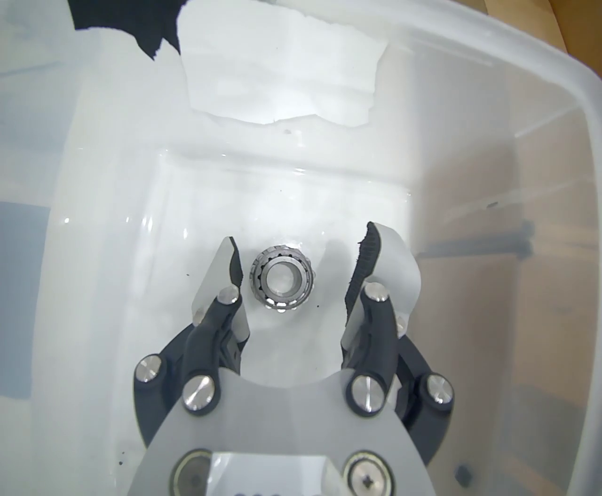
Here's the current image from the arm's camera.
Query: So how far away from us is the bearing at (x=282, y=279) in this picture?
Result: Depth: 5.1 inches.
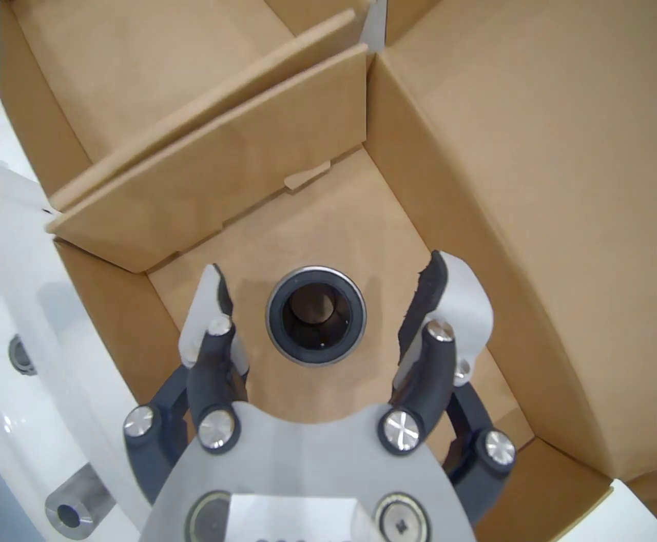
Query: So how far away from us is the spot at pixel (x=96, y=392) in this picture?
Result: Depth: 7.2 inches.
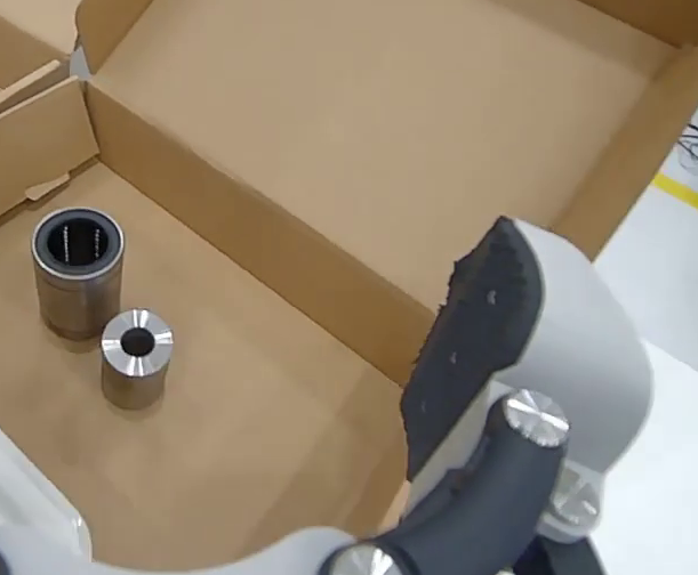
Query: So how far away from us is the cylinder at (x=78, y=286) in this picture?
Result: Depth: 10.2 inches.
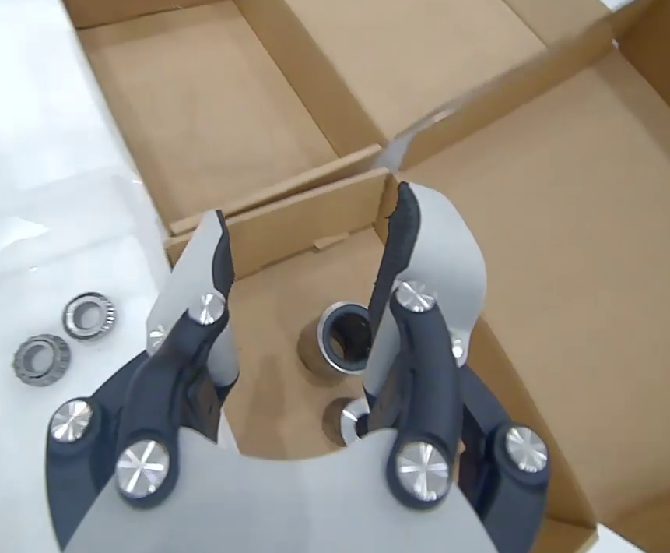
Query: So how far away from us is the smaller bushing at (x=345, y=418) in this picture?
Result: Depth: 10.8 inches.
